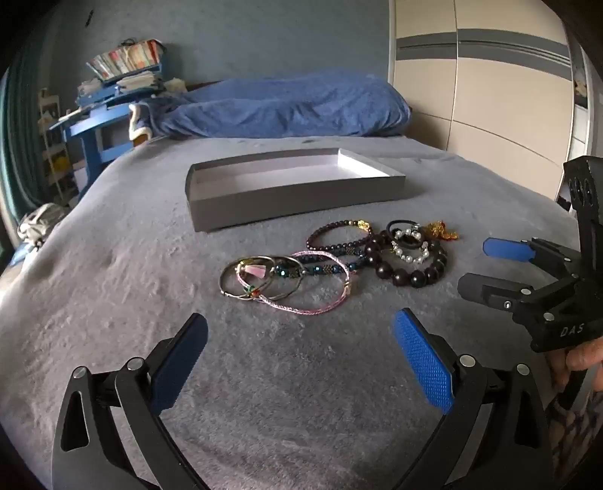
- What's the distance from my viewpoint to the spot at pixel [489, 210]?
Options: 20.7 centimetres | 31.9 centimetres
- 31.9 centimetres
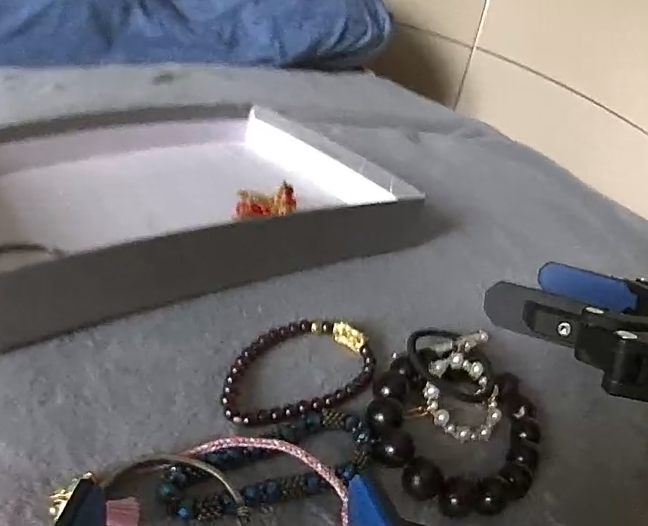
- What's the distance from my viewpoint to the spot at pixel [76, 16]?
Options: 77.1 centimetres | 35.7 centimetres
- 77.1 centimetres
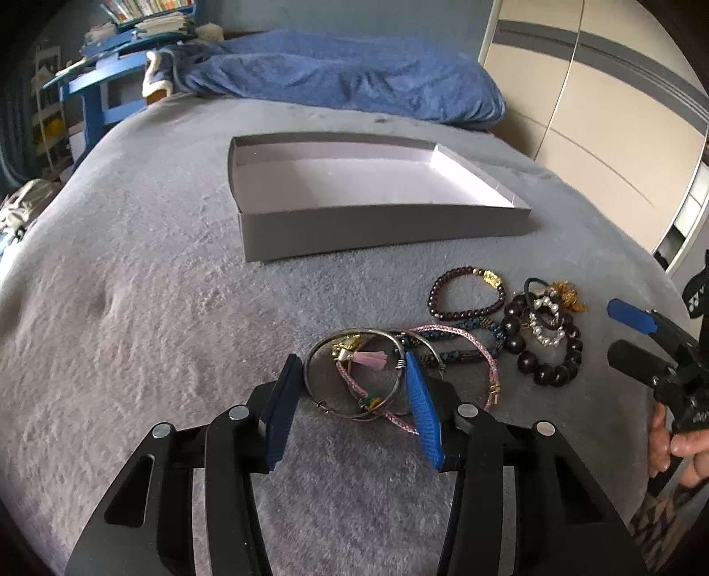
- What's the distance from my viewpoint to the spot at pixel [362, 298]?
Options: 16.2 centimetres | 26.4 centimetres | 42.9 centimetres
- 16.2 centimetres
